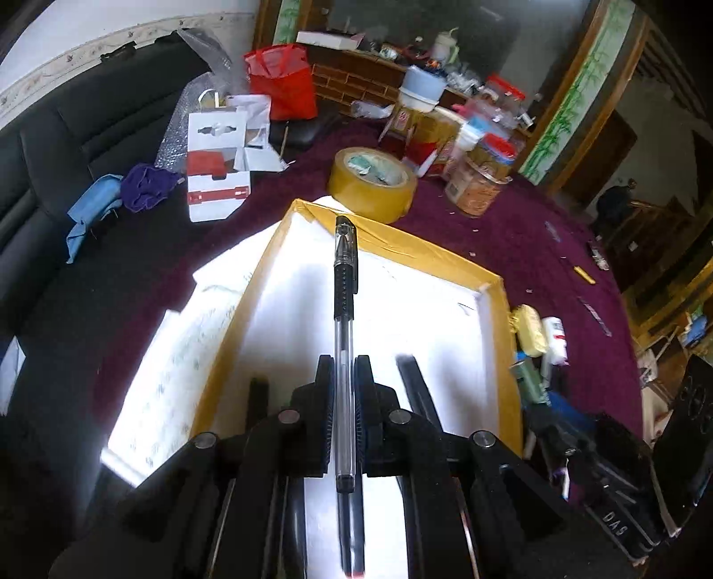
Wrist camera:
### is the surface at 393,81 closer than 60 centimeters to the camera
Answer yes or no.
no

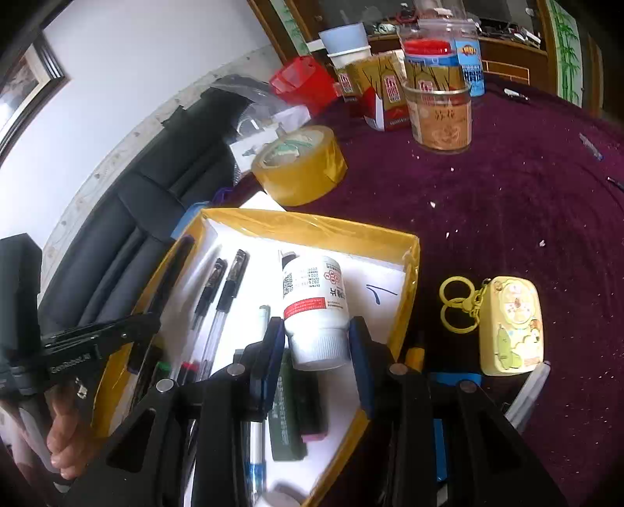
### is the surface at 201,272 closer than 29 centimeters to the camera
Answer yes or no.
yes

